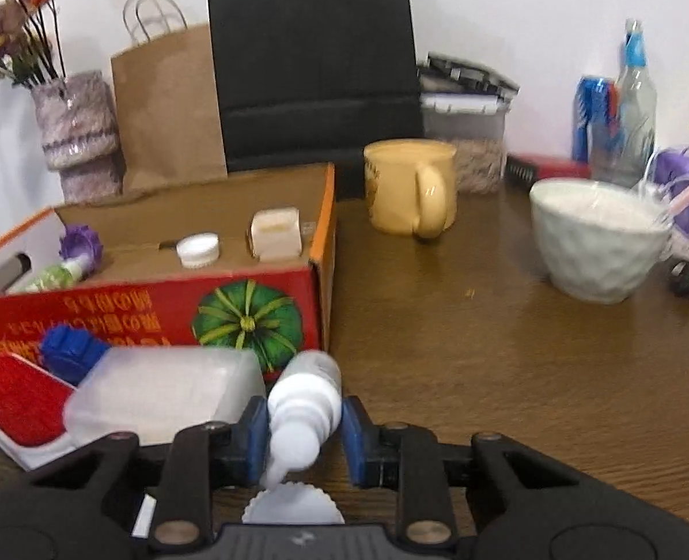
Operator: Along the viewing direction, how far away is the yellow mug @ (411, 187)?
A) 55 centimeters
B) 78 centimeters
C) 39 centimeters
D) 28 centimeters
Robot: C
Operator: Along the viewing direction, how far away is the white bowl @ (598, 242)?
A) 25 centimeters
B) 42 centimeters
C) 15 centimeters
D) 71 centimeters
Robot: A
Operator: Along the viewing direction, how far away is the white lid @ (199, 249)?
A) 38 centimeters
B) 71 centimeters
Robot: A
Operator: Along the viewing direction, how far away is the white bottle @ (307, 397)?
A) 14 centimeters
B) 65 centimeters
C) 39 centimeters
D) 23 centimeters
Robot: A
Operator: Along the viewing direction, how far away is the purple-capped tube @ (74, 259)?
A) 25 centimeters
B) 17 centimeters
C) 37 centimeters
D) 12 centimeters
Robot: C
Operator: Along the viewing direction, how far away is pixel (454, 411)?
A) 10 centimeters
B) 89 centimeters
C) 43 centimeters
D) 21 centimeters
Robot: D
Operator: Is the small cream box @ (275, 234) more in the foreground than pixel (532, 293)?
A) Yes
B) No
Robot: B
